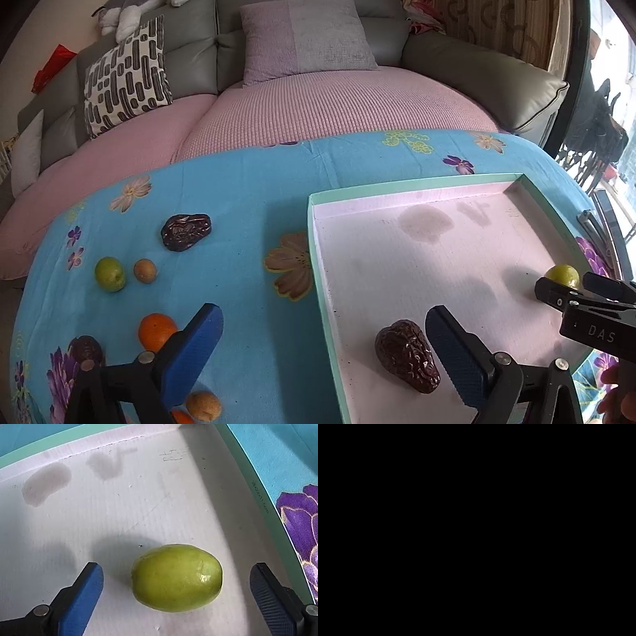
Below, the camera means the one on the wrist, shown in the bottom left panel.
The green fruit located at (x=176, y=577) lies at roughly 0.11 m from the camera.
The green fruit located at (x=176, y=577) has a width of 0.05 m.
